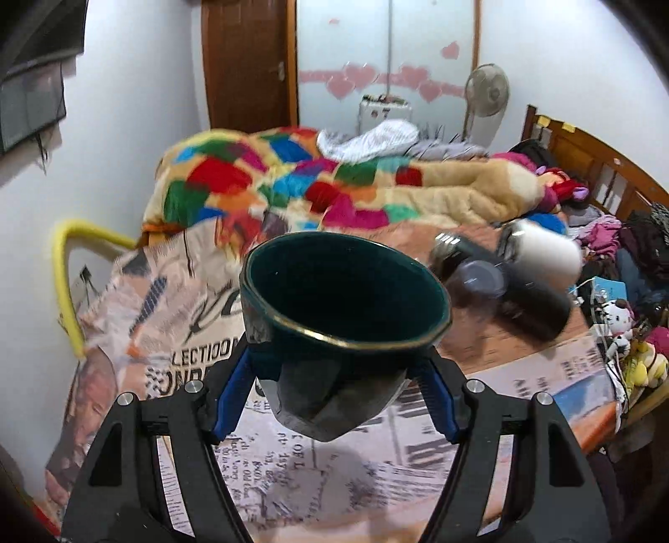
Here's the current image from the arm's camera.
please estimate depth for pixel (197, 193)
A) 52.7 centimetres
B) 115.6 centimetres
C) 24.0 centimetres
A
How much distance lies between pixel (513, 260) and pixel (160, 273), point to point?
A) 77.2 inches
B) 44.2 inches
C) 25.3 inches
C
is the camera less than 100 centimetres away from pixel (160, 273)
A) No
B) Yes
B
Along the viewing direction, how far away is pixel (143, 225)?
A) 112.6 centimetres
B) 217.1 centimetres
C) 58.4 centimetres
C
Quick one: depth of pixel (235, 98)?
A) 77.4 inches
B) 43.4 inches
A
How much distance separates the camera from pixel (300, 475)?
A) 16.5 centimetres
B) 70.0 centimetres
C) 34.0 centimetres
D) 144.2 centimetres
A
